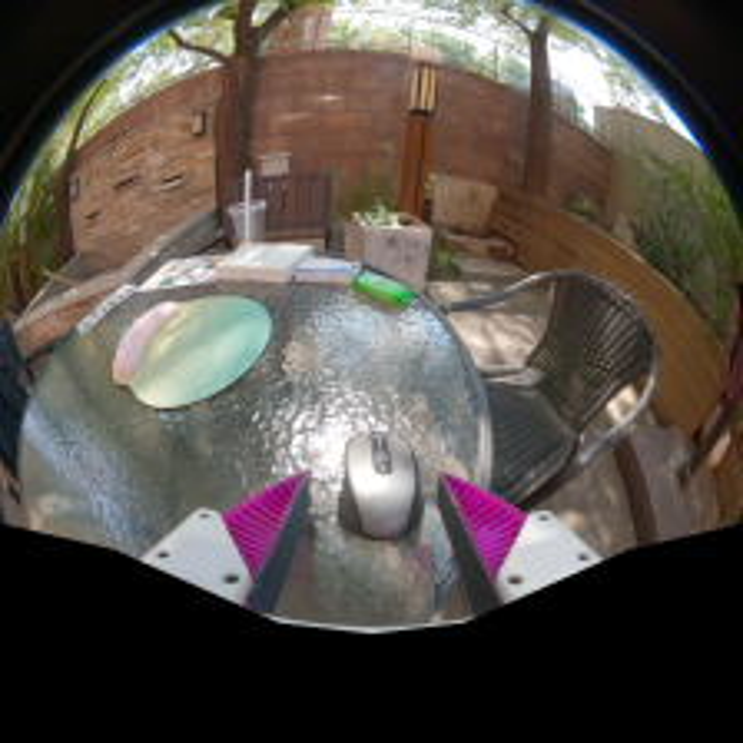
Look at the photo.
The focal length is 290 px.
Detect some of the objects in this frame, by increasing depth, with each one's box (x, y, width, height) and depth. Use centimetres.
1. silver computer mouse: [338, 435, 87, 106], 18.2 cm
2. green mouse pad: [126, 299, 146, 109], 32.2 cm
3. green plastic object: [352, 272, 63, 33], 43.3 cm
4. white box: [216, 242, 96, 40], 46.5 cm
5. clear plastic cup: [226, 199, 39, 43], 48.9 cm
6. black wicker chair: [444, 272, 213, 239], 63.9 cm
7. wooden bench: [226, 172, 106, 77], 105.7 cm
8. square planter: [345, 212, 86, 80], 165.2 cm

